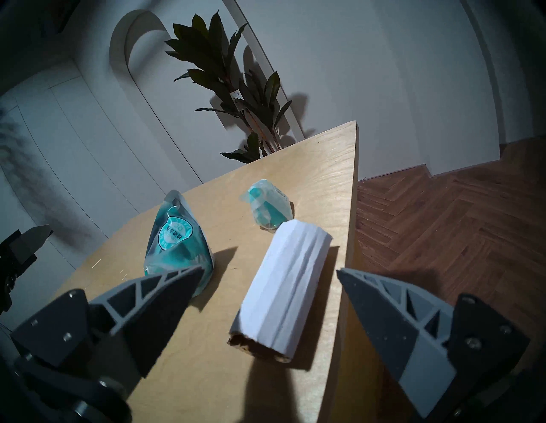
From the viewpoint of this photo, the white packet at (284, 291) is 4.9 in away.
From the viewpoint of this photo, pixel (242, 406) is 4.0 in away.
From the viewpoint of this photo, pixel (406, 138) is 53.9 in away.
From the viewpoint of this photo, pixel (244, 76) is 52.4 in away.
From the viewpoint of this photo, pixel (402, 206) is 47.5 in away.
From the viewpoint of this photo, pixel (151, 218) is 29.0 in away.
